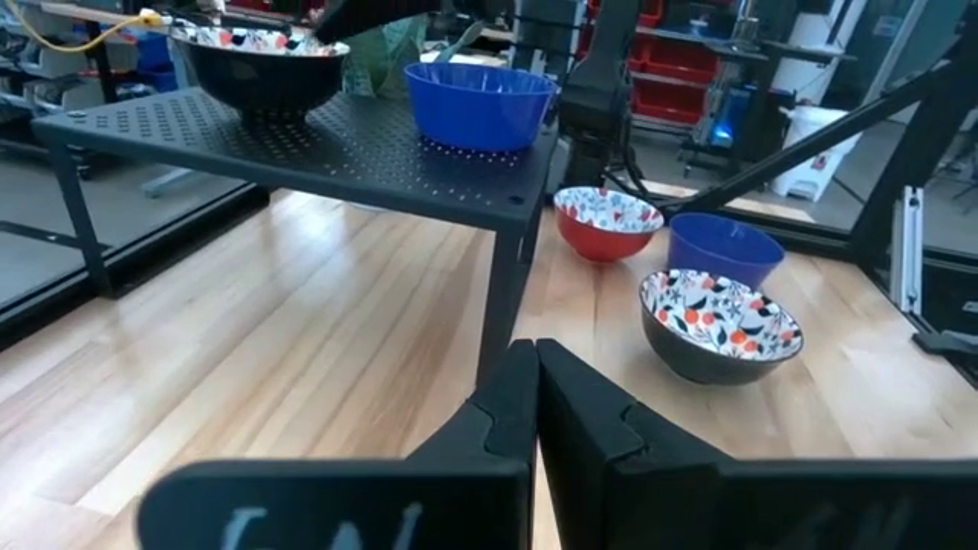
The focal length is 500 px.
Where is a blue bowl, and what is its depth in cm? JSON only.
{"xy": [480, 104], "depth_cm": 34.7}
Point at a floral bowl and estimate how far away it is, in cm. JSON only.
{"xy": [266, 71], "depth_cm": 32.3}
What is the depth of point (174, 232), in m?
0.45
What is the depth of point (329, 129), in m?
0.38
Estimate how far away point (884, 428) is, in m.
0.37
